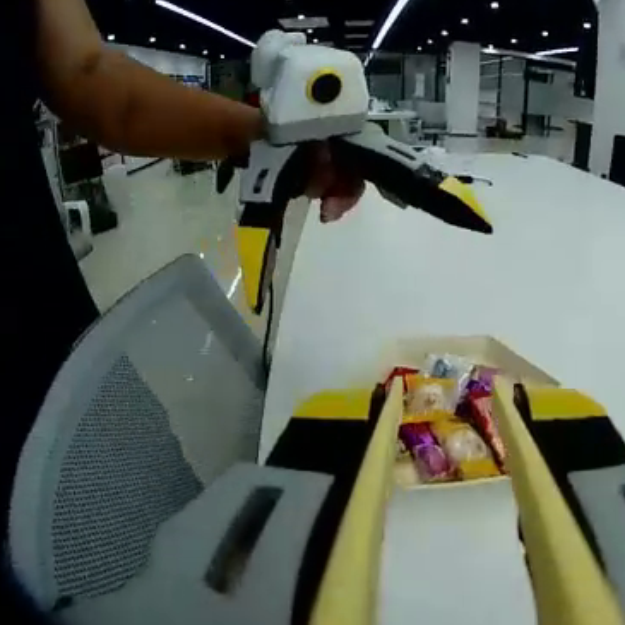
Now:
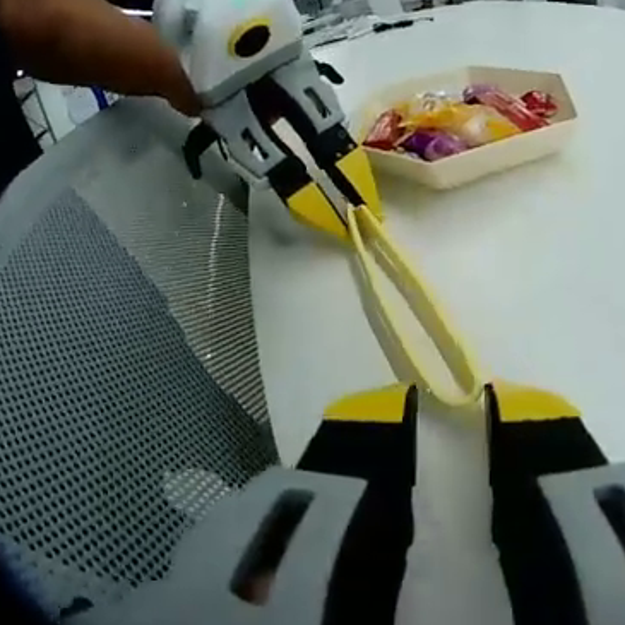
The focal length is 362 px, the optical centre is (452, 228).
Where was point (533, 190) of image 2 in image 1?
[480, 511]
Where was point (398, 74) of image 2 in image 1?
[431, 281]
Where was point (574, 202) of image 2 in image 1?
[505, 532]
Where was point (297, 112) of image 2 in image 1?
moved
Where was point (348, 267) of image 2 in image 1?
hidden
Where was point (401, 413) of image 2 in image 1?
on the gripper
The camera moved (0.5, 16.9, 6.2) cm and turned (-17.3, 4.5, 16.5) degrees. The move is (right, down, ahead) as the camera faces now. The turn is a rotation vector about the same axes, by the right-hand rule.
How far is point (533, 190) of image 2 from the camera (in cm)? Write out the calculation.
Same point in image 1: (480, 511)
Lens distortion: too large to triangulate
Depth: about 23.3 cm
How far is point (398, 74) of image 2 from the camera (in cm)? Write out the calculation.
Same point in image 1: (431, 281)
Lens distortion: too large to triangulate
Depth: about 53.5 cm
